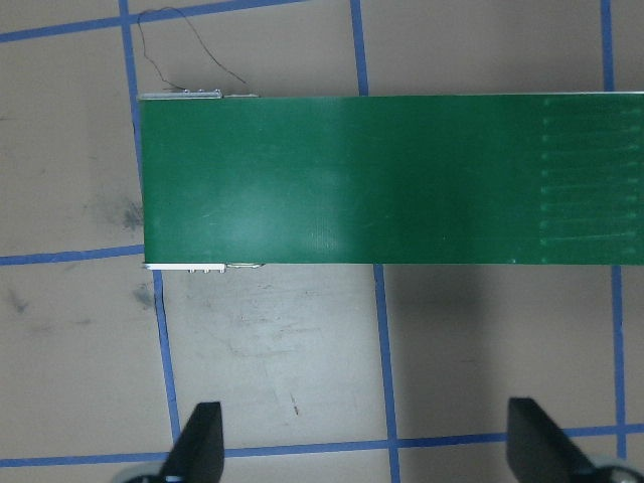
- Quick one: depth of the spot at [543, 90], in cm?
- I'd estimate 46.8 cm.
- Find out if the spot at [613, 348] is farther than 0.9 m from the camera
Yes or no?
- No.
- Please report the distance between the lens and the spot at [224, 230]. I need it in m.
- 0.429 m, roughly.
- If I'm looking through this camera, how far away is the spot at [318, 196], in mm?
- Roughly 422 mm from the viewpoint.
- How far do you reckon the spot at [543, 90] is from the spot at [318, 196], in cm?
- Best guess: 25.7 cm.
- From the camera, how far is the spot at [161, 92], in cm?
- Roughly 49.4 cm from the viewpoint.
